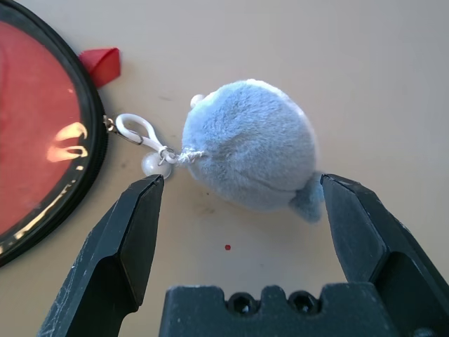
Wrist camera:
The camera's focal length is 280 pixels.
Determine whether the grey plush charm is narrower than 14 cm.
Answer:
Yep
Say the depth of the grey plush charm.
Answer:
13 cm
